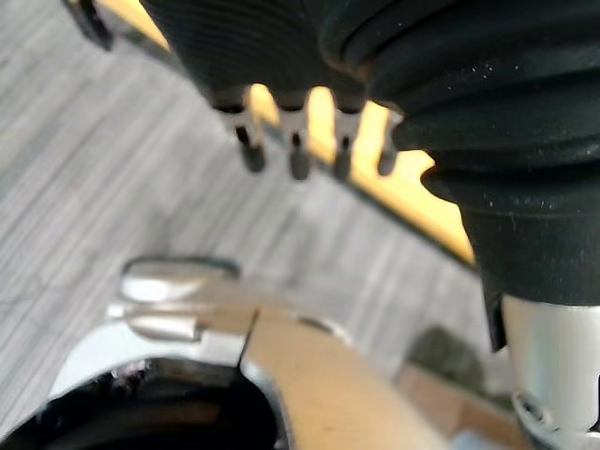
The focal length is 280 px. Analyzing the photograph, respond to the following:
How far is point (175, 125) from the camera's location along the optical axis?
52.5 centimetres

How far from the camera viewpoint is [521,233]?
68mm

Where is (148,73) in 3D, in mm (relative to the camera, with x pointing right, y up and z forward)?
(-293, 290, 520)

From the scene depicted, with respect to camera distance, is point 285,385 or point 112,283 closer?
point 285,385

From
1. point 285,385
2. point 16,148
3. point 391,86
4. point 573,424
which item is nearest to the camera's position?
point 391,86

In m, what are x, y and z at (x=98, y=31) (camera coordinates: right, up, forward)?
(-0.372, 0.356, 0.499)

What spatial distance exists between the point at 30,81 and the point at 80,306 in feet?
1.26

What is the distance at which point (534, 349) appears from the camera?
0.277ft

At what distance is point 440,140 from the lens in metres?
0.06

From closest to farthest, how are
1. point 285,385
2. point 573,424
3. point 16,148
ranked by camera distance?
point 573,424, point 285,385, point 16,148

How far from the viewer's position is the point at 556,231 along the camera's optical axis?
0.06 metres

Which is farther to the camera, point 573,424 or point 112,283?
point 112,283

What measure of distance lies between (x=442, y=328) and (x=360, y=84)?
655 mm

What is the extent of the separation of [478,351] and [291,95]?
2.452ft

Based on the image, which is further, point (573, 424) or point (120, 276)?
point (120, 276)

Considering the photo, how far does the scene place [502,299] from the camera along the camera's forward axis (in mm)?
85

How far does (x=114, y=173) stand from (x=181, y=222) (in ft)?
0.45

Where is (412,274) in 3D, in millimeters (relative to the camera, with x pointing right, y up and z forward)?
(226, -91, 625)

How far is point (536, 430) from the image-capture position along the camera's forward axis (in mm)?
112

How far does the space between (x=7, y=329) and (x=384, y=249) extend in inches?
26.07

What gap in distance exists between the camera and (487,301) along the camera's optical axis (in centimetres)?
9.1

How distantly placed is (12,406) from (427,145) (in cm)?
65.5

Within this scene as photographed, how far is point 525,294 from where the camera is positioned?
0.253ft
